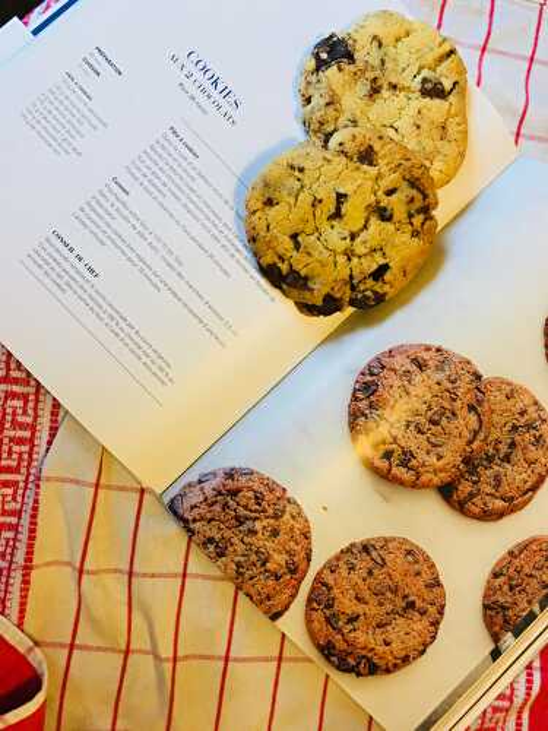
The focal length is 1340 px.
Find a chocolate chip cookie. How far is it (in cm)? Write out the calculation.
Location: (342, 221)
Opposite edges: (259, 262), (430, 179)
Size in the image = sqrt((430 - 259)^2 + (262 - 179)^2) = 190 px
Real size ≈ 7.9 cm
Distance from the camera = focal length * real size / size in the image = 1340 * 7.9 / 190 = 55.7 cm
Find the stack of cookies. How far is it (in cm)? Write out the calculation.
Location: (363, 167)
Opposite edges: (304, 313), (418, 24)
Size in the image = sqrt((418 - 304)^2 + (313 - 24)^2) = 311 px
Real size ≈ 13.1 cm
Distance from the camera = focal length * real size / size in the image = 1340 * 13.1 / 311 = 56.4 cm
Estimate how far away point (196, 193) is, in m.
0.573
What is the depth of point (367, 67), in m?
0.574
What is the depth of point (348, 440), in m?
0.567
